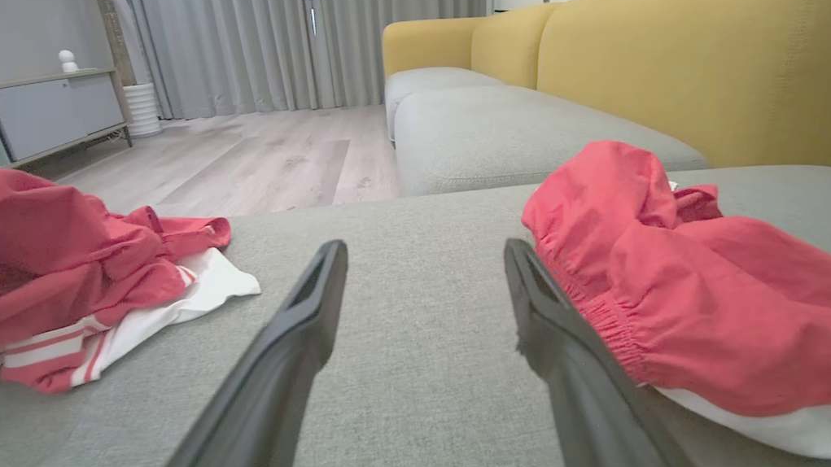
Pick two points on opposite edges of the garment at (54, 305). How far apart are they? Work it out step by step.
True size: about 13.1 cm
Edge pixels: (45, 391), (67, 187)
Apparent size = sqrt((67 - 45)^2 + (391 - 187)^2) = 205 px
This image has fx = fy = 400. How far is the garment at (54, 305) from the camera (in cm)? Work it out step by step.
Distance = focal length * true size / apparent size = 400 * 13.1 / 205 = 25.6 cm
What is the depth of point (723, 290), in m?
0.197
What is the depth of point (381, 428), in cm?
20.3
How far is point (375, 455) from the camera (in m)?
0.191
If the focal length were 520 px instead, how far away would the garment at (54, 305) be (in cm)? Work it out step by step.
Distance = focal length * true size / apparent size = 520 * 13.1 / 205 = 33.2 cm
